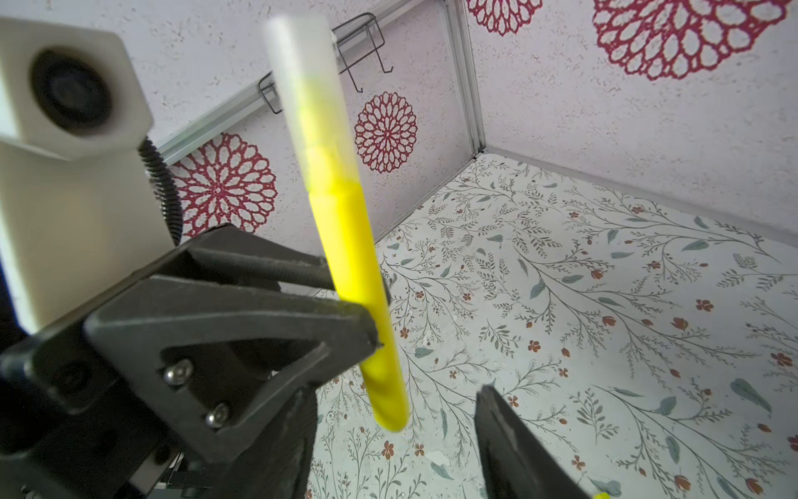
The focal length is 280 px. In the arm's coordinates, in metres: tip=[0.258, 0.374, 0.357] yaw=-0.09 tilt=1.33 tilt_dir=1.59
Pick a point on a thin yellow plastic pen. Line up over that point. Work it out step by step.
Thin yellow plastic pen: pixel (311, 132)
Spot straight below the gripper: (400, 408)
Gap right in the picture ≈ 0.010 m (as if seen from straight overhead; perspective puts the point's pixel left of the landing spot)
Gap up in the picture ≈ 0.032 m
Picture right, in the arm's axes = (cos(yaw), sin(yaw)) = (cos(-0.09), sin(-0.09)) = (0.996, -0.090)
Picture up, in the arm's axes = (-sin(yaw), cos(yaw)) = (0.090, 0.996)
Move = gap right × picture right + gap up × picture up = 0.010 × (0.996, -0.090) + 0.032 × (0.090, 0.996) = (0.013, 0.031) m
New position = tip + move = (0.258, 0.374) + (0.013, 0.031) = (0.271, 0.405) m
Distance to move = √(0.013² + 0.031²) = 0.034 m
Lined up already (within 0.02 m)? 0.034 ≥ 0.02, so no
